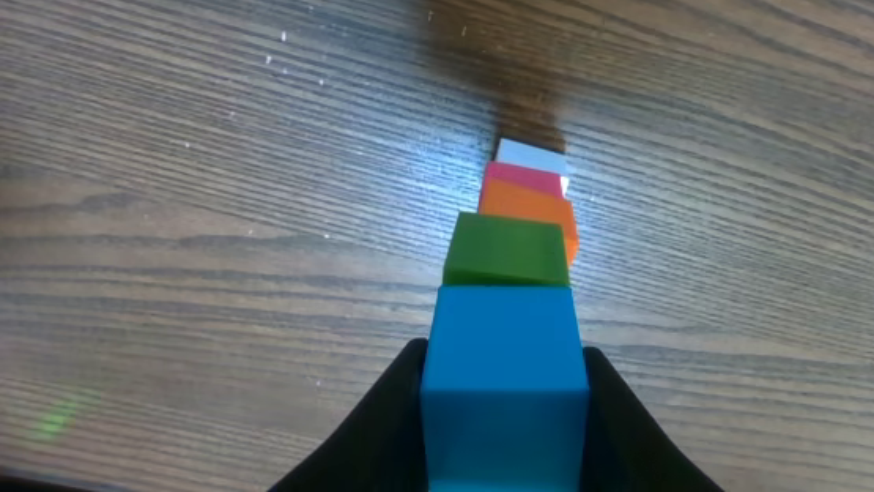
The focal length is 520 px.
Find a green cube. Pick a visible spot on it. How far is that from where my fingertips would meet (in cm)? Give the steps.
Where the fingertips would meet: pixel (503, 372), depth ≈ 9.9 cm
Green cube: pixel (506, 253), depth ≈ 10.6 cm
Ahead = object depth - fingertip depth = 10.6 - 9.9 = 0.7 cm
Right of the fingertips ≈ 0.1 cm
Down from the fingertips ≈ -2.2 cm
Total distance = √(ahead² + right² + down²) = √(0.7² + 0.1² + (-2.2)²) = 2.3 cm
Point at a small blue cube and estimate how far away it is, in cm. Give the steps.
Position in the image: (506, 379)
Edge pixels: (421, 388), (588, 388)
Apparent size = 588 - 421 = 167 px
Actual size ≈ 2.5 cm
Distance from the camera = focal length · actual size / apparent size = 520 · 2.5 / 167 = 7.8 cm
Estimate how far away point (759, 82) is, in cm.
18.5
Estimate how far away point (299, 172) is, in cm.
20.6
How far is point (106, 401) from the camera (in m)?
0.262
